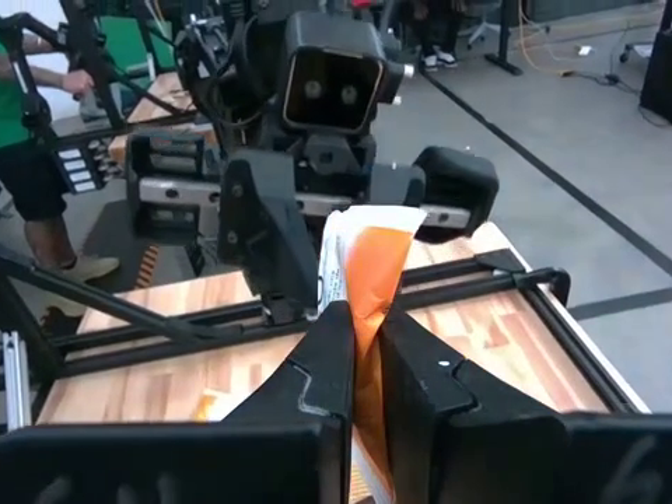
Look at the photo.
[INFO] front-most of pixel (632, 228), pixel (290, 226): pixel (290, 226)
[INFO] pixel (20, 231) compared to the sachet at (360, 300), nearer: the sachet at (360, 300)
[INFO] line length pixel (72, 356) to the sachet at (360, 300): 75.9 cm
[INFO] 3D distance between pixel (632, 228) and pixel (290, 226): 240.9 cm
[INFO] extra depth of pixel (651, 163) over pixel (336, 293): 248.5 cm
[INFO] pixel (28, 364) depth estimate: 64.5 cm
